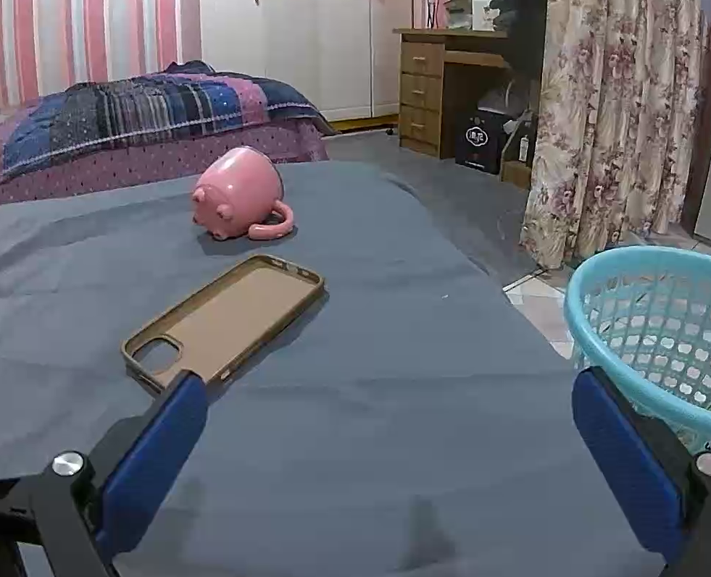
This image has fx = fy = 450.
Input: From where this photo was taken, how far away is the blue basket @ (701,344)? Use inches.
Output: 14.2
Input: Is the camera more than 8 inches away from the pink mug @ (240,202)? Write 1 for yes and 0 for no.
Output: 1
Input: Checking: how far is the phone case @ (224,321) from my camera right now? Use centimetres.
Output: 30.1
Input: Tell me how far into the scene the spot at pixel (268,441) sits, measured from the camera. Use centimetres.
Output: 21.9
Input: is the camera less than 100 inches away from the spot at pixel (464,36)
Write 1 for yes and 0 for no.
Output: 1
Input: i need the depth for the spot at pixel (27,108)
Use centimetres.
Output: 156.0
